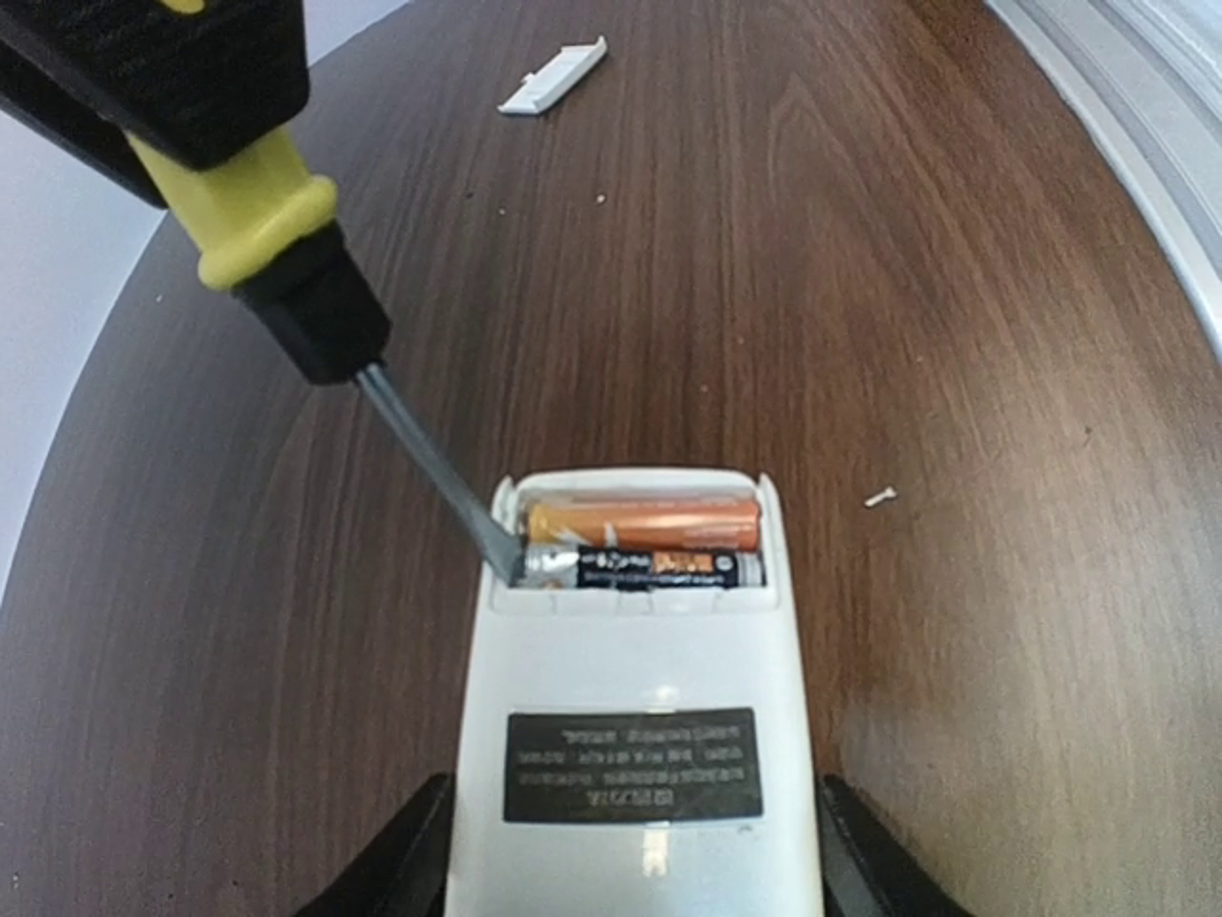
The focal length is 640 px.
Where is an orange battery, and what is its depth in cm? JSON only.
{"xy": [617, 524], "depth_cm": 11.7}
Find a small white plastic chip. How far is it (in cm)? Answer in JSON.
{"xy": [545, 86], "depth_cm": 24.6}
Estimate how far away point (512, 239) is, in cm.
20.7
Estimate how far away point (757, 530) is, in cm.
11.4
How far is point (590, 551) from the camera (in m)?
0.113
